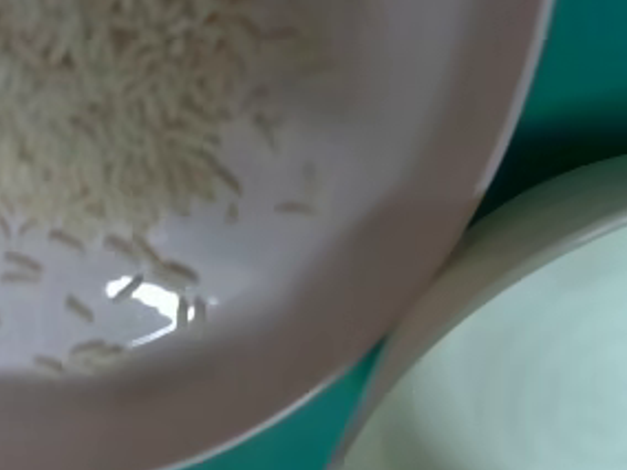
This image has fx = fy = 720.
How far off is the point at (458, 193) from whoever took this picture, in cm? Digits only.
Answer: 10.0
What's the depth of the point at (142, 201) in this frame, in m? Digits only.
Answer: 0.120
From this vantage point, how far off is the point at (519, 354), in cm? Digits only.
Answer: 13.3
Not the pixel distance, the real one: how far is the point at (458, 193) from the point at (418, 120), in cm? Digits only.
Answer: 1.6
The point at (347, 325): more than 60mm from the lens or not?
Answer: yes
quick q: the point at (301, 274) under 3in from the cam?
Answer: no
